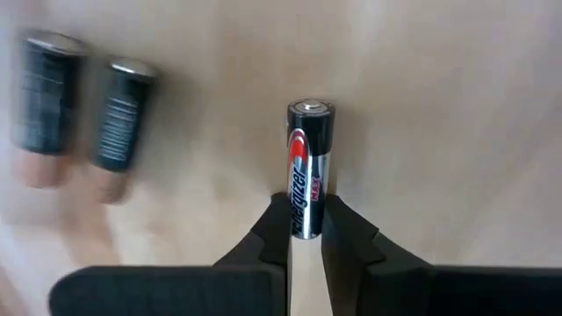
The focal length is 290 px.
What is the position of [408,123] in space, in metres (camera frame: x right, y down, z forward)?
(0.043, -0.013, 0.097)

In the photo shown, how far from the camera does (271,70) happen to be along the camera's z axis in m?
0.086

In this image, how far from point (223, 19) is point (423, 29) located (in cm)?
5.7

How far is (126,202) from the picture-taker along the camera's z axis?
115 millimetres

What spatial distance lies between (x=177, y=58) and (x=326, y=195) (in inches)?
2.63

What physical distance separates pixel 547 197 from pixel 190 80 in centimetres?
14.6

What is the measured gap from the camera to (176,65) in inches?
3.36

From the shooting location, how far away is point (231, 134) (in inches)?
3.87

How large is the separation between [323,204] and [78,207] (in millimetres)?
100

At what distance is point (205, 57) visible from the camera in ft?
0.276

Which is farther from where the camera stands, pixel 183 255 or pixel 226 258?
pixel 183 255

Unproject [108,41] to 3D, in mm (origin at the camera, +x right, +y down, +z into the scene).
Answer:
(-50, -34, 81)

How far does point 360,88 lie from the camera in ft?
0.295

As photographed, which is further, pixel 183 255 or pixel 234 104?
pixel 183 255

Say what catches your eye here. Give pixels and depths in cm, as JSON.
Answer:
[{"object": "black-and-silver battery", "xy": [309, 167], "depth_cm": 8.9}]

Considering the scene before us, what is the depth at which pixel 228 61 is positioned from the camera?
85 millimetres

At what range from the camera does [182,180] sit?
109 mm

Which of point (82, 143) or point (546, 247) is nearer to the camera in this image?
point (82, 143)
